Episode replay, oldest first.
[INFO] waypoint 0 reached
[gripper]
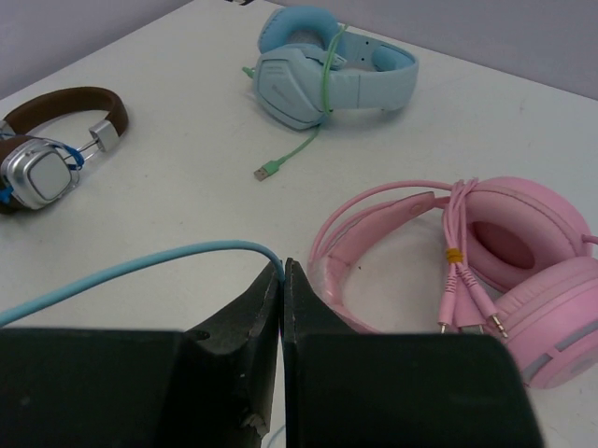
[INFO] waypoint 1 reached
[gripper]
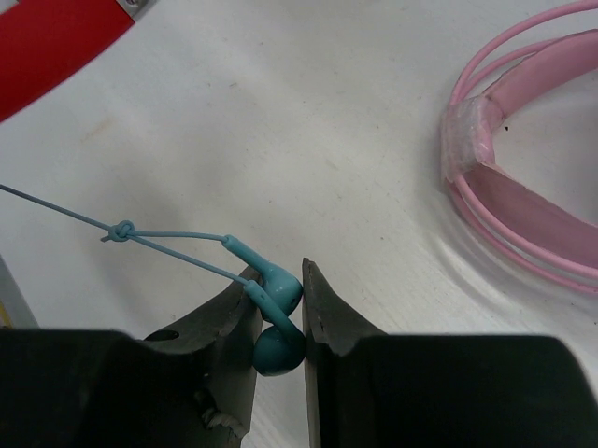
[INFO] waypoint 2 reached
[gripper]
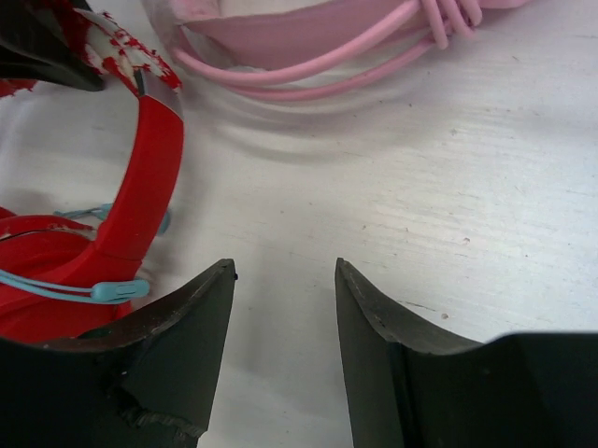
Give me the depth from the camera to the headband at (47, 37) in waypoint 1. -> 122 millimetres
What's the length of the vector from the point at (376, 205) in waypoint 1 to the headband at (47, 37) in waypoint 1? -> 182 millimetres
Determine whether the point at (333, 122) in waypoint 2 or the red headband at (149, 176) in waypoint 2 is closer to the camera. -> the red headband at (149, 176) in waypoint 2
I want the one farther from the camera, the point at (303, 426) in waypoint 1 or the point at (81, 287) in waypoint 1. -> the point at (81, 287) in waypoint 1
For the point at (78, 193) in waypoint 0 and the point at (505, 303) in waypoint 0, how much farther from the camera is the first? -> 213 millimetres
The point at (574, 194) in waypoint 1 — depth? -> 225 millimetres
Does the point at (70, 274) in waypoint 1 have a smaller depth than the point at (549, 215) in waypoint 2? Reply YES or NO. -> NO
